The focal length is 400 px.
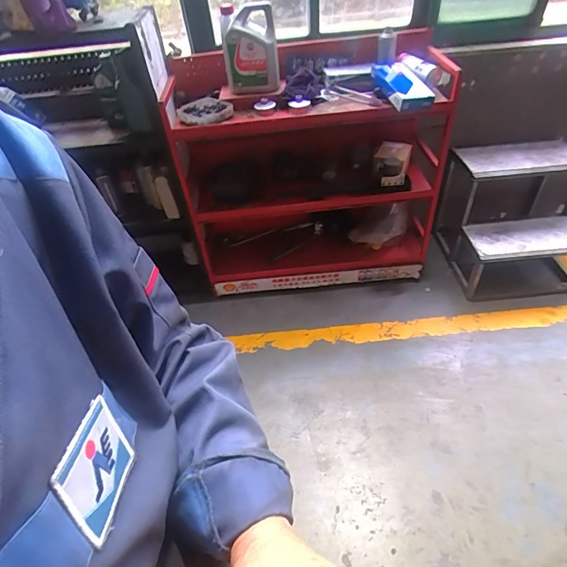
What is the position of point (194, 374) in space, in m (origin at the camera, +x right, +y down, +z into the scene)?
(-0.083, 0.085, 0.373)

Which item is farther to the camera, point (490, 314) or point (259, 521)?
point (490, 314)

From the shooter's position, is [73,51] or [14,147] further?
[73,51]

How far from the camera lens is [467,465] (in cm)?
129.3

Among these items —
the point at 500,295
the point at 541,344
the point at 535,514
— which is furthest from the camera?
the point at 500,295

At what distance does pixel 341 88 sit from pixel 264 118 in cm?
28.4

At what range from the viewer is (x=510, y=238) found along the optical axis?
5.669 ft

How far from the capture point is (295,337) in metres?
1.719

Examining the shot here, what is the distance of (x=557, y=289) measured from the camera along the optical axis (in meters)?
1.789

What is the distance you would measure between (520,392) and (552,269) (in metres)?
0.686

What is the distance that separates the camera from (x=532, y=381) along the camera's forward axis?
1.476 metres

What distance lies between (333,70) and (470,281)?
1047mm

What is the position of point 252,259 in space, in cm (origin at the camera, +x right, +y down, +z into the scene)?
(-14.8, -11.2, 189.4)

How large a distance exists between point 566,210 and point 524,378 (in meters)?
0.883

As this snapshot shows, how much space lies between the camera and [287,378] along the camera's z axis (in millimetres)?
1586

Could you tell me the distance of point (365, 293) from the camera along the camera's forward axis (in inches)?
74.62

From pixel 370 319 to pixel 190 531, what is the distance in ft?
5.385

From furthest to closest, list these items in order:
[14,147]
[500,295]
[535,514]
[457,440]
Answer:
[500,295], [457,440], [535,514], [14,147]

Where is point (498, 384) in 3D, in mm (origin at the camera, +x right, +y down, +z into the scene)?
(786, 368, 1465)

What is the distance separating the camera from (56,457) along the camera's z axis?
0.669 ft

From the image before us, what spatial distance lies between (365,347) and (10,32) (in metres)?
1.613

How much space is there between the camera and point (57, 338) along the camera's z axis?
0.233 metres

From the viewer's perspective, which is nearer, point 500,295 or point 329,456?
point 329,456
